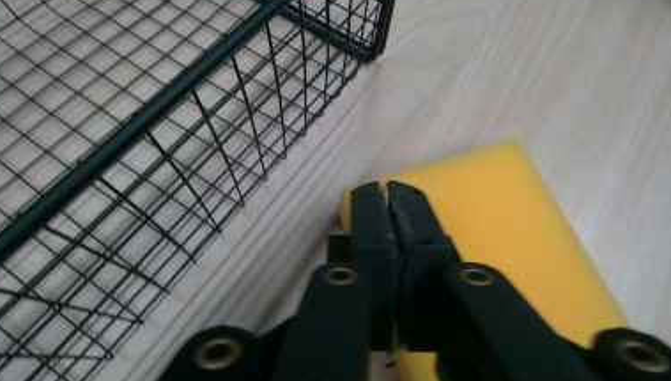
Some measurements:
What's the distance to the spot at (41, 78) from the camera position? Spell it out.

one hundred seventy-five millimetres

quick q: the spot at (516, 15) under 300 millimetres from the cam?

yes

depth of the spot at (254, 272)
Spell it out.

one hundred forty-four millimetres

Give me the range from the camera to the spot at (517, 43). Spell it out.

one hundred ninety-four millimetres

